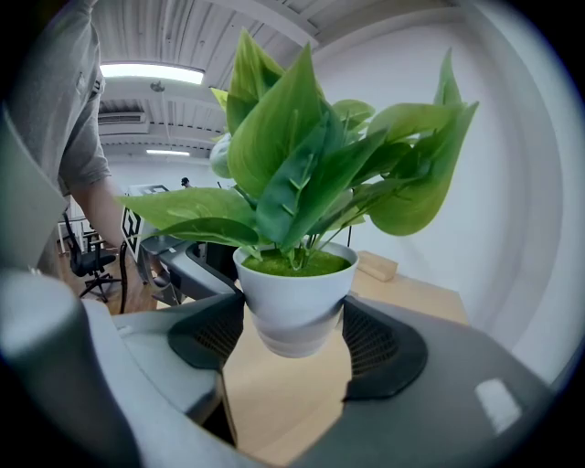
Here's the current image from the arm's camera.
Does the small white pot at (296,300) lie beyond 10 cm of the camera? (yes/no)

no

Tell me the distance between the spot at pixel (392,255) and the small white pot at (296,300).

77.8 cm

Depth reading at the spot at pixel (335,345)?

25.7 cm

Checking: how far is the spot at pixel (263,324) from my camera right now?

8.1 cm

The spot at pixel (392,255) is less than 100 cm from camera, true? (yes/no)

yes

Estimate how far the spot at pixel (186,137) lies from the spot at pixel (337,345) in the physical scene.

423.8 cm

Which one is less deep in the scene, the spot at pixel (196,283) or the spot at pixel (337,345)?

the spot at pixel (196,283)

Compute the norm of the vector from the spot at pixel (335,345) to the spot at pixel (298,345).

26.4 cm

